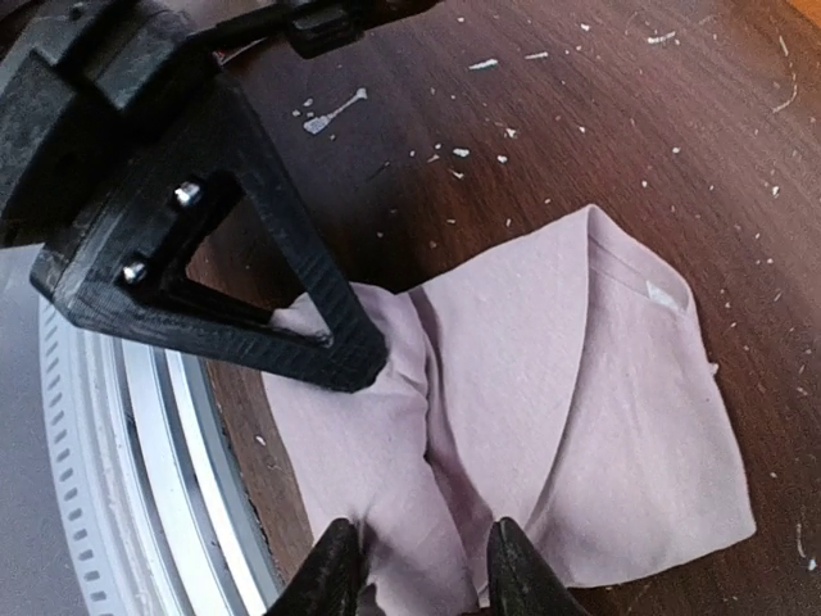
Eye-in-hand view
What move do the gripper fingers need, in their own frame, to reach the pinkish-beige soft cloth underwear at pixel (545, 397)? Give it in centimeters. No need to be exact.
Right by 3 cm, up by 2 cm, forward by 3 cm
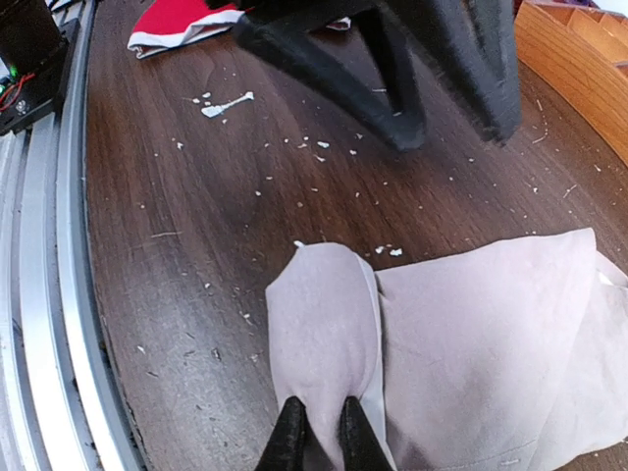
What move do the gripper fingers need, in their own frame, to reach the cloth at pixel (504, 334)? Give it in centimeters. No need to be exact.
Right by 6 cm, up by 2 cm, forward by 1 cm
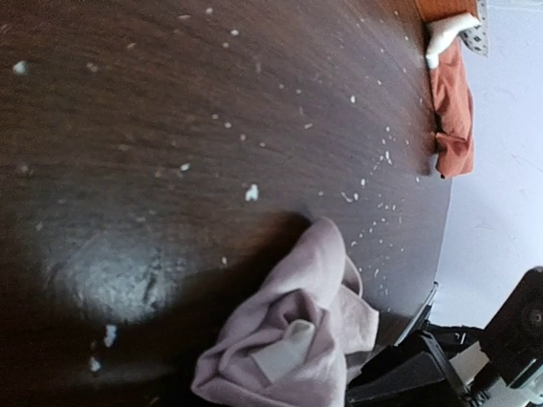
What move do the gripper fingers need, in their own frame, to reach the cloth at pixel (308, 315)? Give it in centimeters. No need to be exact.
Right by 0 cm, up by 3 cm, forward by 1 cm
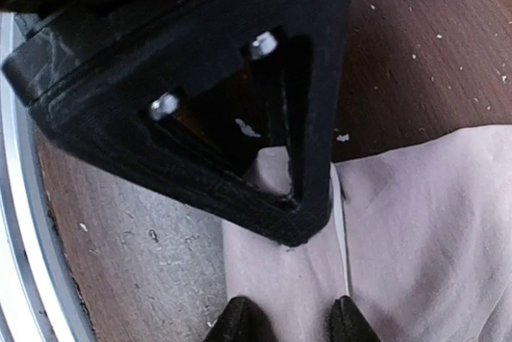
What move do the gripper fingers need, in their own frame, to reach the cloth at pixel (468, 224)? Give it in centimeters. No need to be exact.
Right by 7 cm, up by 1 cm, forward by 2 cm
